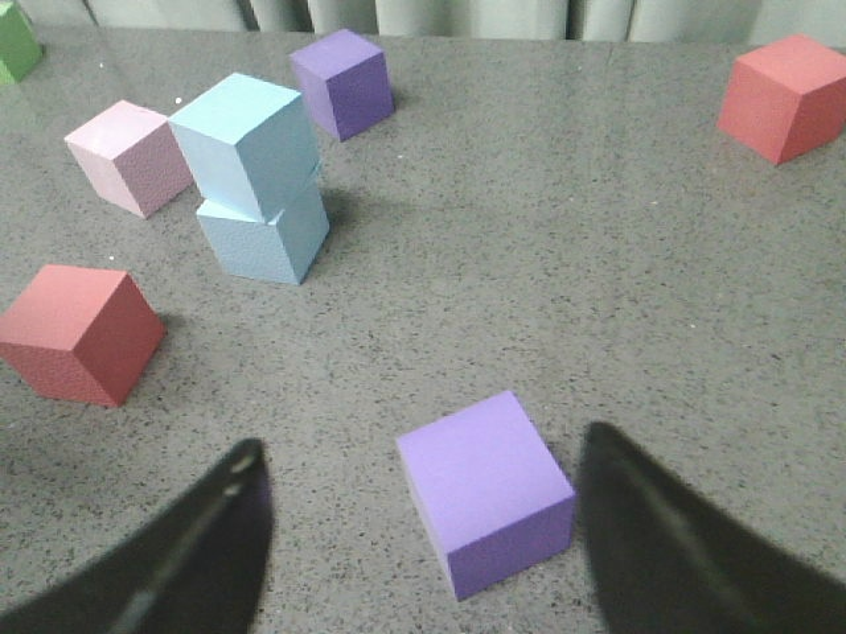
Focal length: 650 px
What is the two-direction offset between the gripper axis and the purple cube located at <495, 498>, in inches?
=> right: 1.1 in, down: 4.2 in
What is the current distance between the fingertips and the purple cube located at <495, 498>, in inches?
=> 6.8 in
